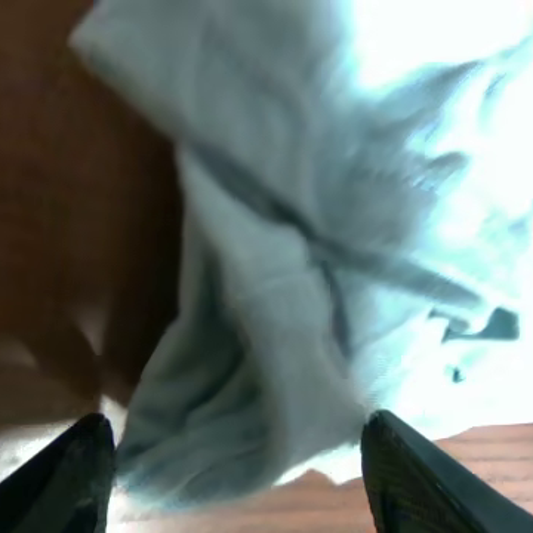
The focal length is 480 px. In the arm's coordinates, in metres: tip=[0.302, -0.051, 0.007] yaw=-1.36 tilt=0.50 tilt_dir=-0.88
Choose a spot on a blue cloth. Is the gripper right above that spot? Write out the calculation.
Blue cloth: at (250, 400)
Where the gripper would land: (214, 413)
Gap right in the picture ≈ 0.008 m
Gap up in the picture ≈ 0.002 m
Picture right, in the arm's axes = (cos(yaw), sin(yaw)) = (cos(-1.36), sin(-1.36)) = (0.209, -0.978)
Picture up, in the arm's axes = (-sin(yaw), cos(yaw)) = (0.978, 0.209)
Move = gap right · picture right + gap up · picture up = 0.008 · (0.209, -0.978) + 0.002 · (0.978, 0.209) = (0.004, -0.007) m
Goal = tip + move = (0.302, -0.051) + (0.004, -0.007) = (0.306, -0.058) m
Length of the move = √(0.004² + (-0.007)²) = 0.008 m
Lined up (within 0.02 m)? 0.008 < 0.02, so yes
